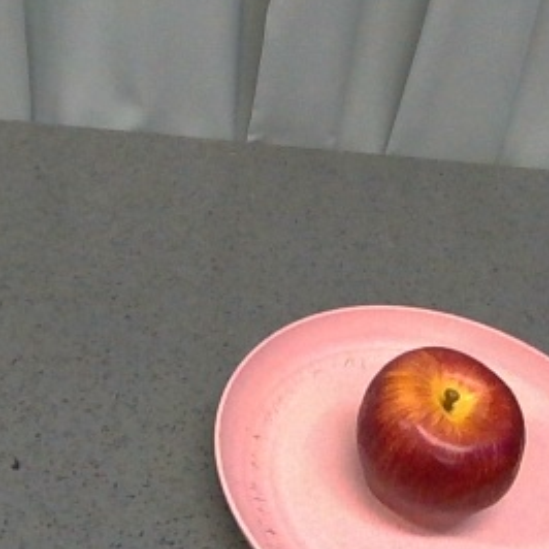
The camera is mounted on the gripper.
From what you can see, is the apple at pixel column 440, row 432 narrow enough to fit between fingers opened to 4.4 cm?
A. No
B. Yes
A

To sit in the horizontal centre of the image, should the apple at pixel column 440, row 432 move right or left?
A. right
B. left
B

